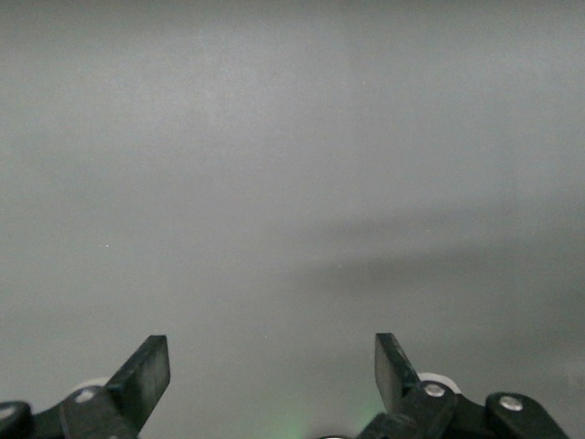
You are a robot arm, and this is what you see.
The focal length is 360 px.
From the viewpoint of this shot, is the point at 284,275 under 40 in away? Write 1 for yes and 0 for no.
1
From the viewpoint of this shot, is the point at 545,201 under 9.8 in away? Write 1 for yes and 0 for no.
0
From the viewpoint of this shot, is the point at 277,407 under 50 in away? Write 1 for yes and 0 for no.
1
From the viewpoint of this shot, is the point at 413,308 under 50 in away? Write 1 for yes and 0 for no.
1
From the viewpoint of this shot, is the point at 485,364 under 10 in away? Write 1 for yes and 0 for no.
0
From the viewpoint of this shot, is the point at 78,78 under 50 in away? Write 1 for yes and 0 for no.
1
